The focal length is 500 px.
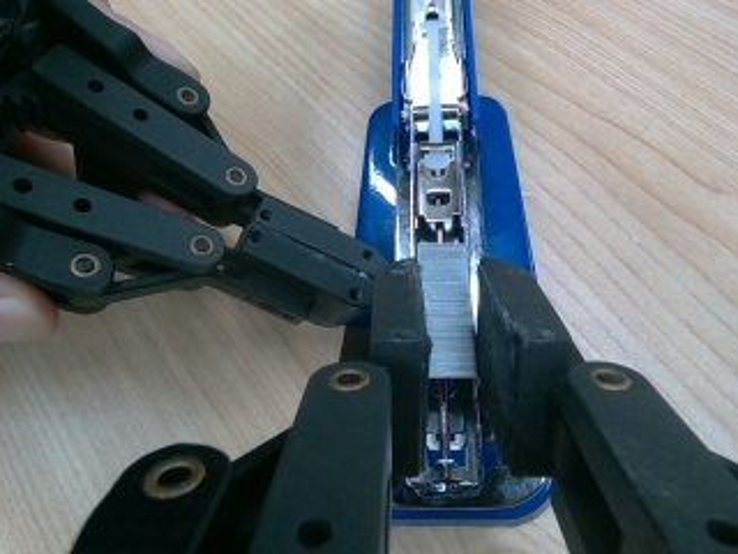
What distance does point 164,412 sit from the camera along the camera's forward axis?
6.12 inches

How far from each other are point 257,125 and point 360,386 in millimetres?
151

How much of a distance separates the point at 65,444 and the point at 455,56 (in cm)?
16.5

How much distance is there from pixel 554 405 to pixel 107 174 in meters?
0.117

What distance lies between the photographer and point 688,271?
0.146 metres

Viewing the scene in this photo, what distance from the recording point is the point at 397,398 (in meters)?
0.075

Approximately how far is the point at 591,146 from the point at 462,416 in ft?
0.387

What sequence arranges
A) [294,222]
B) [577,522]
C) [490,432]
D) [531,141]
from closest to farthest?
1. [577,522]
2. [490,432]
3. [294,222]
4. [531,141]

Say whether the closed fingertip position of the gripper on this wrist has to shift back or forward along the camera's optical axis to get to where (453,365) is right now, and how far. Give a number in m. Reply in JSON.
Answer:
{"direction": "back", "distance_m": 0.019}

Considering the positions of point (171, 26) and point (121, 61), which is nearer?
point (121, 61)

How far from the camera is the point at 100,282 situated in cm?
10.0

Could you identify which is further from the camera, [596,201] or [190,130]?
[596,201]

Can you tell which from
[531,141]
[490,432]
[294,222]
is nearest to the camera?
[490,432]

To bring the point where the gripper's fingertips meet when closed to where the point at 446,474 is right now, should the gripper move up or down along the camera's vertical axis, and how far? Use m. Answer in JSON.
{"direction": "down", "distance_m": 0.035}

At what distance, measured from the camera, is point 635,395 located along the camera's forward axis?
6.3cm

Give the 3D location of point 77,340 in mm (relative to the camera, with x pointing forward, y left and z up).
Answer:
(170, 94, -21)

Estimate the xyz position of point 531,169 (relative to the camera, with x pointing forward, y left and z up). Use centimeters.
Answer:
(16.9, -5.6, 3.7)

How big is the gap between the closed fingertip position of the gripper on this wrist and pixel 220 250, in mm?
51

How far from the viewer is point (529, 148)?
0.568 ft

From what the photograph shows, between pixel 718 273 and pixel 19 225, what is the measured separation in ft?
0.582

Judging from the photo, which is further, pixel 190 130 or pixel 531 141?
pixel 531 141

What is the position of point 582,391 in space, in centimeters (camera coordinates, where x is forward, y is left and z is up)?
(6.5, -2.8, -1.5)

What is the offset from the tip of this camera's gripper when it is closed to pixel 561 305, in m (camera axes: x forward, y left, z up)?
(0.037, -0.041, -0.002)

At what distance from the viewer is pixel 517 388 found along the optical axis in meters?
0.072

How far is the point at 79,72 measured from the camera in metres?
0.110

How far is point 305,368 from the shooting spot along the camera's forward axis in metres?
0.154

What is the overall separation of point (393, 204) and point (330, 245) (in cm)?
4.2
